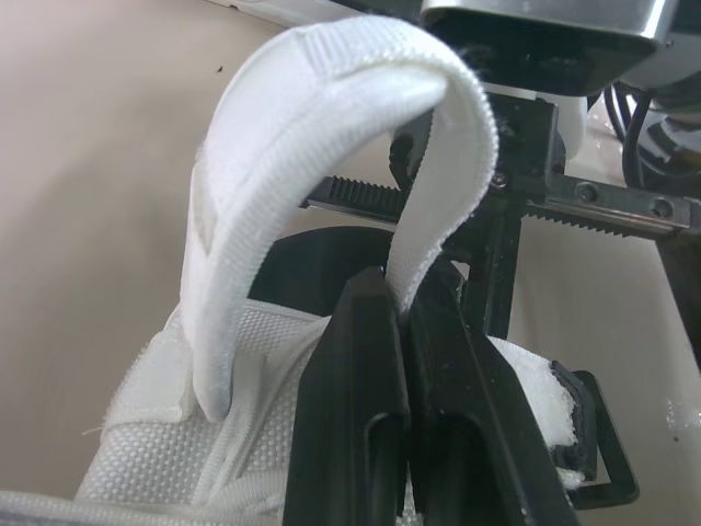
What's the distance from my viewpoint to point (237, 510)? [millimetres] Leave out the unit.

78

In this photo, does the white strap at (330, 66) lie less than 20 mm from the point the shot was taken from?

No

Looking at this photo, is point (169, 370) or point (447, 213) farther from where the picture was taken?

point (169, 370)

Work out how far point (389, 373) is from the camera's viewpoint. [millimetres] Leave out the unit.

60

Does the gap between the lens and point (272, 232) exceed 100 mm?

No

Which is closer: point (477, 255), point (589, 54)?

point (589, 54)

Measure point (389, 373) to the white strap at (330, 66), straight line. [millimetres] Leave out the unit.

41

